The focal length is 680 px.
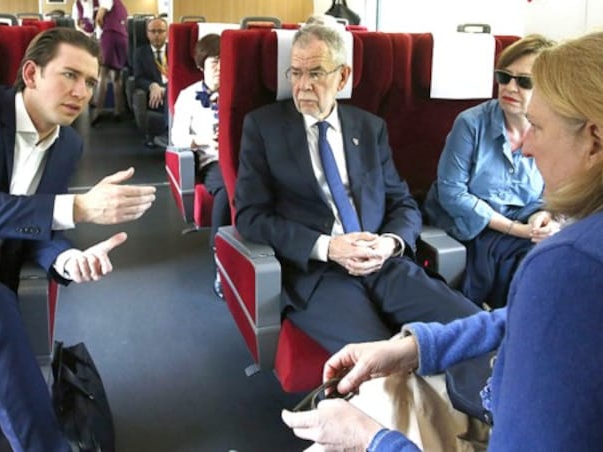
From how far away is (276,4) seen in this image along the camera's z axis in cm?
1124

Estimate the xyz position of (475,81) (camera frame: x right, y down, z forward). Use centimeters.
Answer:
(61, -51, 240)

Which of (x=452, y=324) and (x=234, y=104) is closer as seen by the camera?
(x=452, y=324)

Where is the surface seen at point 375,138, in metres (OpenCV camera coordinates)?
(0.23, -0.28, 2.14)

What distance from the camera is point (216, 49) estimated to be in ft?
10.5

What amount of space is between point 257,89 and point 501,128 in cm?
77

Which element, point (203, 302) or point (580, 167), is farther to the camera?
point (203, 302)

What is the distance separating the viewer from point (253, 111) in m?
2.08

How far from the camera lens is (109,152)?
233 inches

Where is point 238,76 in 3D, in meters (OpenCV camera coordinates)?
(-0.20, -0.46, 2.10)

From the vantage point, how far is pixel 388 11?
6.21m

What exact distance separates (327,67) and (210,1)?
32.2ft

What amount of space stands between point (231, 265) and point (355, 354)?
0.84 m

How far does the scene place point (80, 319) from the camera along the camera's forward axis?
269 centimetres

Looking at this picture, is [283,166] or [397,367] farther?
[283,166]

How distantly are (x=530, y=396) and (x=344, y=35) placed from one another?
1.59m

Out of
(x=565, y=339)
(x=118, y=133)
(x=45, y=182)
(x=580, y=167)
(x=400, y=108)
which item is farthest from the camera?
(x=118, y=133)

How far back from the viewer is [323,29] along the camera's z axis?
2039mm

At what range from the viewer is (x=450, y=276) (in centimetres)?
198

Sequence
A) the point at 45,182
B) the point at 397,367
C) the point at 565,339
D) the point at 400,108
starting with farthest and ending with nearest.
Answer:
the point at 400,108 > the point at 45,182 > the point at 397,367 > the point at 565,339

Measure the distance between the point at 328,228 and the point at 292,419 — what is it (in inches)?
41.4

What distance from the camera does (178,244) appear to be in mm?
3653

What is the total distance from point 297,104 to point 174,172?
1409mm
